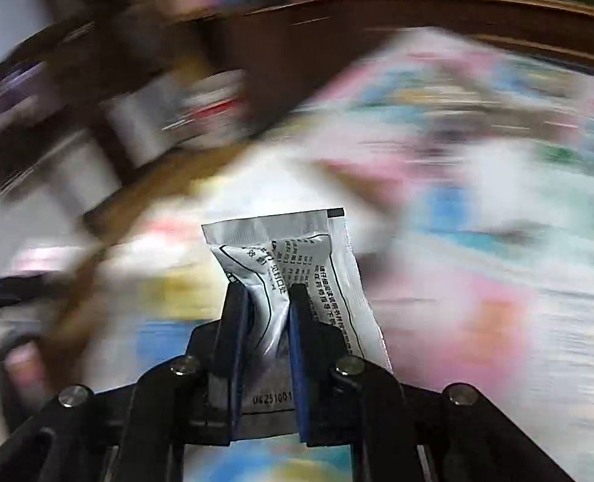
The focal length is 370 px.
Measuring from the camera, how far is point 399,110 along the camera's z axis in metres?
0.427

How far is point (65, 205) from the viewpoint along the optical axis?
203.5 centimetres

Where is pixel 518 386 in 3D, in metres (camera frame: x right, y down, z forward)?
(0.139, 0.095, 0.190)

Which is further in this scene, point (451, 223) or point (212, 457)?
point (451, 223)

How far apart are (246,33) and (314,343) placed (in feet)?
5.597

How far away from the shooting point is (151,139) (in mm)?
2330

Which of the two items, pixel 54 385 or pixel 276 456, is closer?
pixel 276 456

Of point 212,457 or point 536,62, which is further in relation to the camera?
point 536,62

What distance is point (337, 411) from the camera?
0.075 meters

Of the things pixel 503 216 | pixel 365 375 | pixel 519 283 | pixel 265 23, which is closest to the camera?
pixel 365 375

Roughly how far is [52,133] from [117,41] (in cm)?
109.6

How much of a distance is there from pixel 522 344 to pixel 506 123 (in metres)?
0.229

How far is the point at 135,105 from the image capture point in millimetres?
2957

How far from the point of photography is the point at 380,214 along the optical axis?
12.66 inches

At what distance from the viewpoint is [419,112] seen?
42.0cm

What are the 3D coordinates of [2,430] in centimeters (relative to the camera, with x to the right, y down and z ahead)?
(-25.3, 18.1, 21.9)

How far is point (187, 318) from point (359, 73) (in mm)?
424

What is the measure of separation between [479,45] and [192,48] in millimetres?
1885

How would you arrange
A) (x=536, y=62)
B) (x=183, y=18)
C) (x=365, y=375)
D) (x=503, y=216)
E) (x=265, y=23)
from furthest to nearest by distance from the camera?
(x=183, y=18) → (x=265, y=23) → (x=536, y=62) → (x=503, y=216) → (x=365, y=375)

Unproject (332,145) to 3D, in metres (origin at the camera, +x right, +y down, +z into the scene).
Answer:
(0.041, -0.107, 0.407)

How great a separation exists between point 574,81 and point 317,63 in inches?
49.18

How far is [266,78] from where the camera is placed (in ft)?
5.370

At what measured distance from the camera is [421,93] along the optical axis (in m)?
0.442
